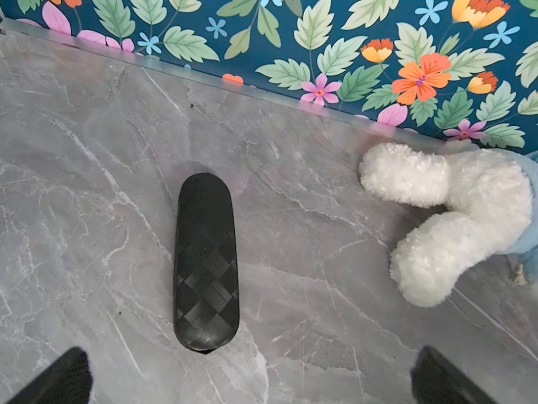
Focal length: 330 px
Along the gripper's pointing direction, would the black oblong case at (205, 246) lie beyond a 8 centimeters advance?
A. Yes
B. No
A.
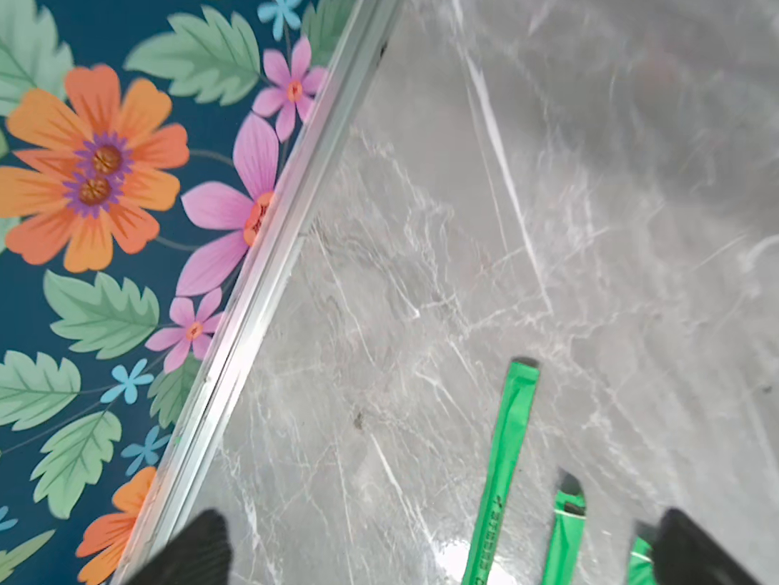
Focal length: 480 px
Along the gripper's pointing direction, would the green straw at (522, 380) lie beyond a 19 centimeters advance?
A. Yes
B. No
B.
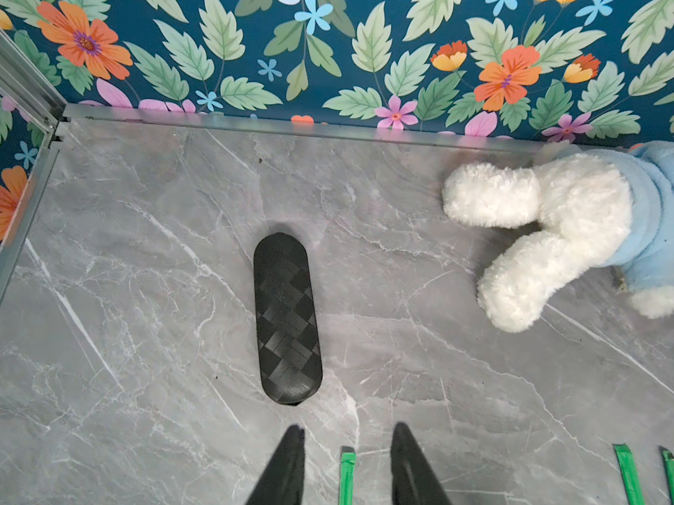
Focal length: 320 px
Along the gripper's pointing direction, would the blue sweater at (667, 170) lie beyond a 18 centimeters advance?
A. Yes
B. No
A.
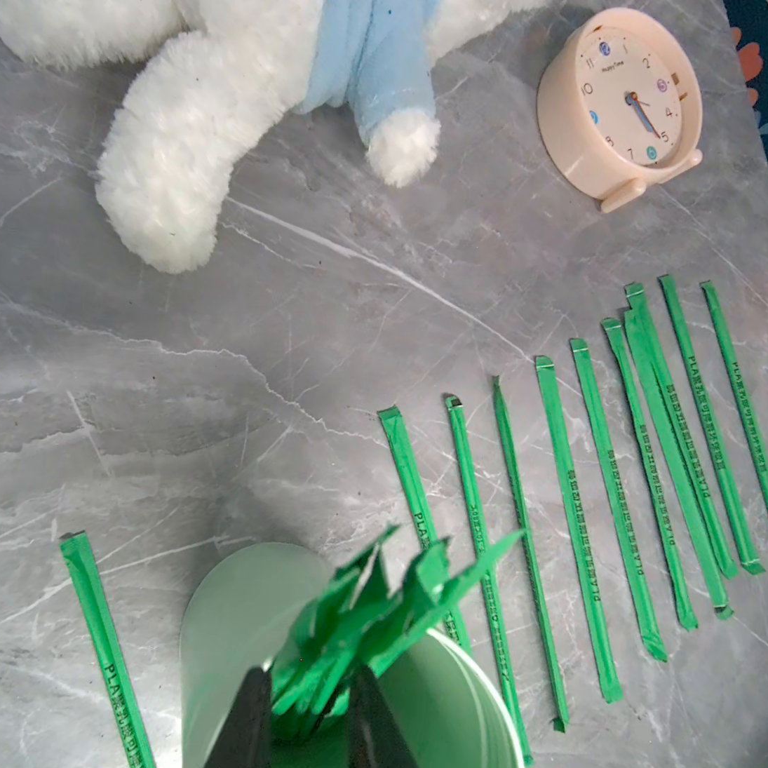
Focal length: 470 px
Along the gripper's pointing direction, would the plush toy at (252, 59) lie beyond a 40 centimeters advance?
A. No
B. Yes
A.
